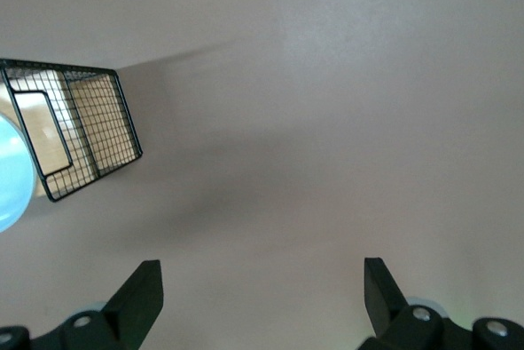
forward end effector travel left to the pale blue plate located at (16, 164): 0.284 m
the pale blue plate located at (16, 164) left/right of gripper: Left
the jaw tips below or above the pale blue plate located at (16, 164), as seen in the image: Below
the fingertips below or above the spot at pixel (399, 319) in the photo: Above
